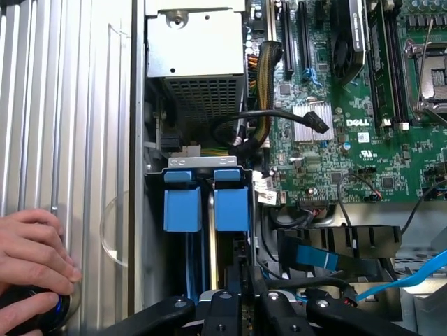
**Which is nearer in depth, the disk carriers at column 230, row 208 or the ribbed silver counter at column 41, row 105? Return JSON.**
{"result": "disk carriers"}

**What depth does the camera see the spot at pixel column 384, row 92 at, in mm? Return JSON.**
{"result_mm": 303}

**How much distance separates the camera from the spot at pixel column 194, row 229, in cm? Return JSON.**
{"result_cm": 17.2}

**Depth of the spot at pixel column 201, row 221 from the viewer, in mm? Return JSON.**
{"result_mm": 179}

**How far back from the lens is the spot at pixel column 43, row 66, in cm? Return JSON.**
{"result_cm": 36.3}

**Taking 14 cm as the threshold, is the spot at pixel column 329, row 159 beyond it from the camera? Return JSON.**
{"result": true}

